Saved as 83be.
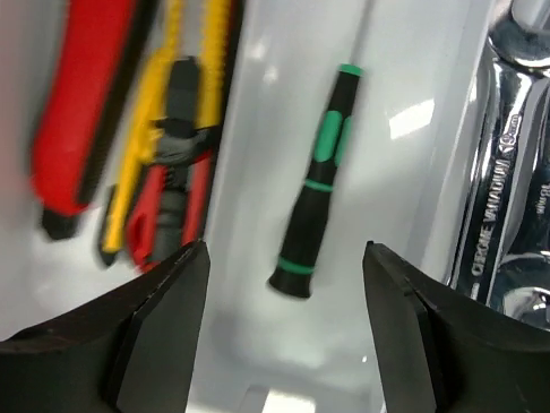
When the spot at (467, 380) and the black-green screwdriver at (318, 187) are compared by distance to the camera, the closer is the spot at (467, 380).
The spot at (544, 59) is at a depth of 16.4 centimetres.
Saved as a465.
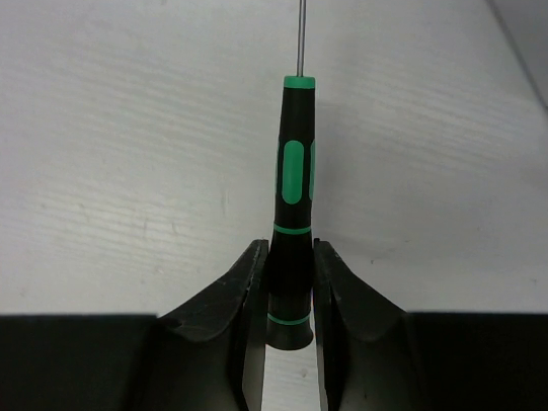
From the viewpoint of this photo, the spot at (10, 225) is 17.8 centimetres away.
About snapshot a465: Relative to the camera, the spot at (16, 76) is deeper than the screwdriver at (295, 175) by 3.3 centimetres.
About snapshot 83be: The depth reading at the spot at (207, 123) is 17.3 centimetres.
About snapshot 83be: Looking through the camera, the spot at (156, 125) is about 17.6 centimetres away.
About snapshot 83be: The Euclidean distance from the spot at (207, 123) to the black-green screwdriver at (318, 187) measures 5.1 centimetres.
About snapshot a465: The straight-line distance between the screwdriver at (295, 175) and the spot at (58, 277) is 12.9 centimetres.
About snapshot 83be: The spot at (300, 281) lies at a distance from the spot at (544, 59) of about 12.8 centimetres.
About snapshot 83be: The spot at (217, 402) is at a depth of 18.2 centimetres.
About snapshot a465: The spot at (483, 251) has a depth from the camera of 17.2 centimetres.
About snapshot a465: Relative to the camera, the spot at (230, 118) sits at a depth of 15.9 centimetres.
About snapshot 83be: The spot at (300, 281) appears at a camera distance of 18.7 centimetres.
